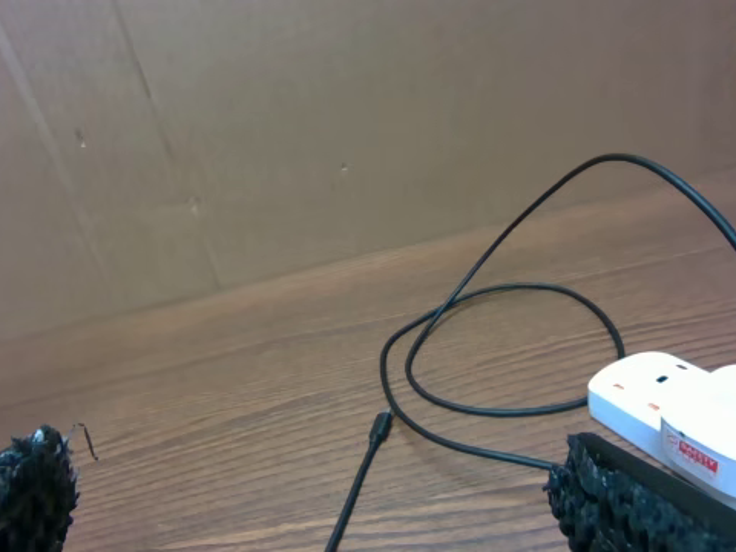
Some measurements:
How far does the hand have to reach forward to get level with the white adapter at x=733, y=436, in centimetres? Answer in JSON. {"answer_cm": 10.1}
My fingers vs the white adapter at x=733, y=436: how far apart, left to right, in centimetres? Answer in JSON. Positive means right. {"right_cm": 18.4}
